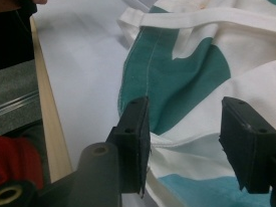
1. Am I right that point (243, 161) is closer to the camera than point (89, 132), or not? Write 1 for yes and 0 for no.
1
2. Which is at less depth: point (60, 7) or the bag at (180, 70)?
the bag at (180, 70)
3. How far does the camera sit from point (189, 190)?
about 0.120 m
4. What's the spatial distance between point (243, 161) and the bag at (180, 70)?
about 0.151 m
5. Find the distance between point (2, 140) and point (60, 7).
about 0.295 m
